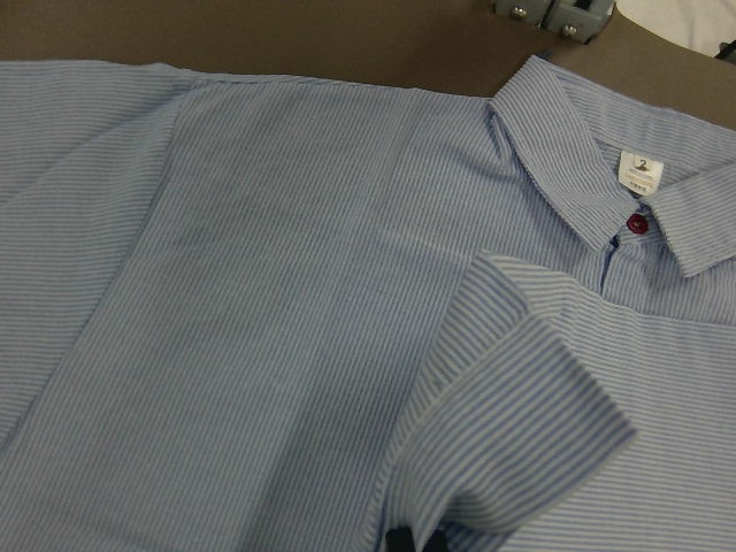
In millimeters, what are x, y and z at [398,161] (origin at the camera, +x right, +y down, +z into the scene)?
(17, -64, 303)

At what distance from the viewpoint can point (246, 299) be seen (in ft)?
0.90

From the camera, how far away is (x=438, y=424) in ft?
0.50

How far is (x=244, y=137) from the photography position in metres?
0.30

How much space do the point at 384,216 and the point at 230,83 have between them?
12.1 centimetres

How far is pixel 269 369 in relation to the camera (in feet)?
0.88

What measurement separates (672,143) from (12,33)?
0.40m

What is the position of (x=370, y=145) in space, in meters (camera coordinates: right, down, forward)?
(0.001, -0.074, 0.305)

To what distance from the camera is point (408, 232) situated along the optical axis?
11.52 inches

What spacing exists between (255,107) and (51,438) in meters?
0.20

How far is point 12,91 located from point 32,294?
0.12 m

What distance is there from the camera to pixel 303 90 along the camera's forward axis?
311mm

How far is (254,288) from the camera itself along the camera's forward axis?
0.910 ft

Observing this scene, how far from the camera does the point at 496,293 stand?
0.16 meters

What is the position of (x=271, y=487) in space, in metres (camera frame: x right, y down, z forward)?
(-0.046, 0.101, 0.252)

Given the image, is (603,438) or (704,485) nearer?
(603,438)

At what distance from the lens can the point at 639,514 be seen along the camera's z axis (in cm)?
25.8

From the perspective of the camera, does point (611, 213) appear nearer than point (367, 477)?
No

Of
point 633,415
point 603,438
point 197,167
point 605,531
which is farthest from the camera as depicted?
point 197,167

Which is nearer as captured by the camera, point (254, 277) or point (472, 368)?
point (472, 368)

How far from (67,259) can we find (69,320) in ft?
0.11

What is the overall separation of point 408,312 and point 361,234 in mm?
49

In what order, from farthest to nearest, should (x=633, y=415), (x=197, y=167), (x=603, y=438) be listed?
1. (x=197, y=167)
2. (x=633, y=415)
3. (x=603, y=438)
